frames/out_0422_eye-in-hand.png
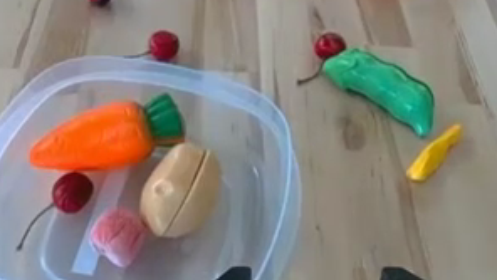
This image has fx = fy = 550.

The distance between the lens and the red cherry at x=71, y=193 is 30.2 cm.
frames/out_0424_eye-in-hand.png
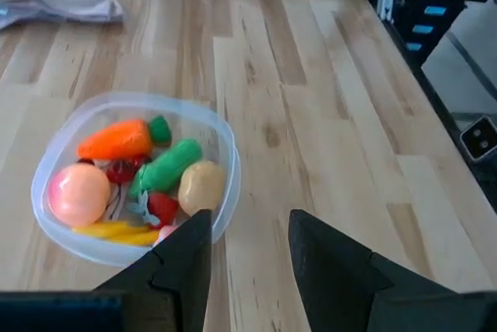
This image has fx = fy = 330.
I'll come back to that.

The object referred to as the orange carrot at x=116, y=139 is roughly 9.1 cm long.
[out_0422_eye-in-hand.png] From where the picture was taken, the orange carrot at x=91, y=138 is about 30.4 cm away.
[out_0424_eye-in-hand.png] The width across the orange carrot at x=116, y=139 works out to 3.8 cm.
